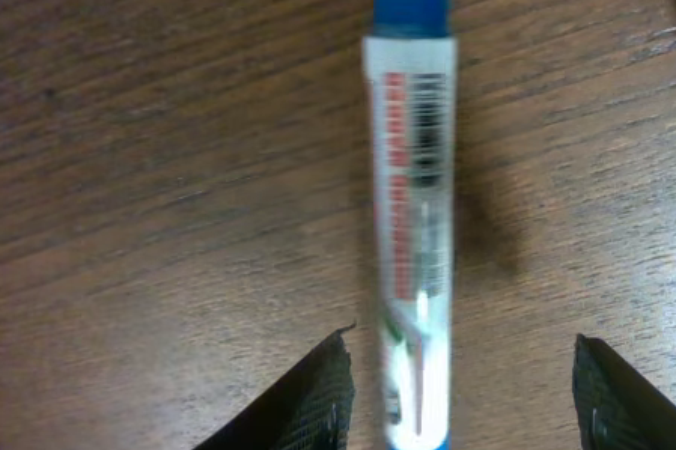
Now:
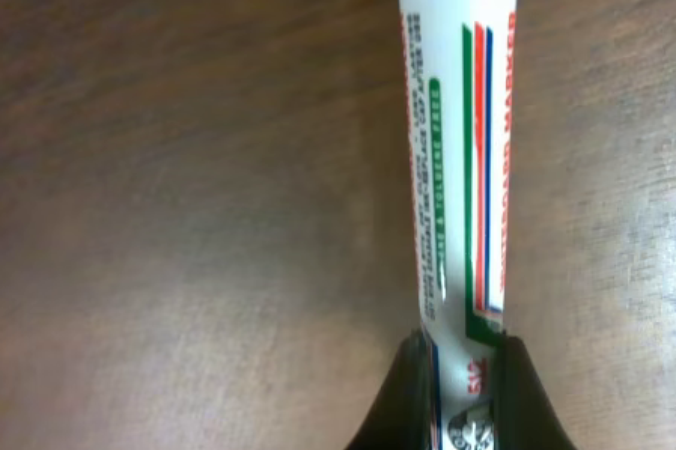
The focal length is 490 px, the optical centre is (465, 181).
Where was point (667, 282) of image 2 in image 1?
[666, 340]
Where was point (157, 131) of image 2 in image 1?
[255, 219]
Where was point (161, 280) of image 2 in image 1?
[247, 336]
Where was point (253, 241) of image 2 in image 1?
[324, 305]
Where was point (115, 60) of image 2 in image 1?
[229, 167]
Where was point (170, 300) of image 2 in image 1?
[252, 352]
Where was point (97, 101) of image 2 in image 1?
[212, 197]
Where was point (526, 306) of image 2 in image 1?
[547, 360]
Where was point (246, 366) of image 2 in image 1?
hidden
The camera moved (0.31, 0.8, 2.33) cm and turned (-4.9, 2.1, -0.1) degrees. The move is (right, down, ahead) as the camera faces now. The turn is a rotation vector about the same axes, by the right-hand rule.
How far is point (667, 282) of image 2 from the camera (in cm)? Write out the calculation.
In image 1: (666, 340)
Lens distortion: small
Without the rotation = (666, 340) rotated by (4.9, -2.1, 0.1) degrees = (641, 293)
Parallax in x = 641 - 667 = -26 px
Pixels from centre = 641 - 465 = 176 px
Depth = (focal length * move right - pixels from centre * move ahead) / parallax = (490 * 0.31 - 176 * 2.33) / (-26) = (151.9 - 410.08) / (-26) = -258.18 / (-26) = 9.9 cm
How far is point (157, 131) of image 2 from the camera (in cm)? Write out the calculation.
In image 1: (255, 219)
Lens distortion: small
Without the rotation = (255, 219) rotated by (4.9, -2.1, 0.1) degrees = (234, 177)
Parallax in x = 234 - 157 = 77 px
Pixels from centre = 234 - 465 = -231 px
Depth = (focal length * move right - pixels from centre * move ahead) / parallax = (490 * 0.31 - (-231) * 2.33) / 77 = (151.9 - (-538.23)) / 77 = 690.13 / 77 = 9.0 cm
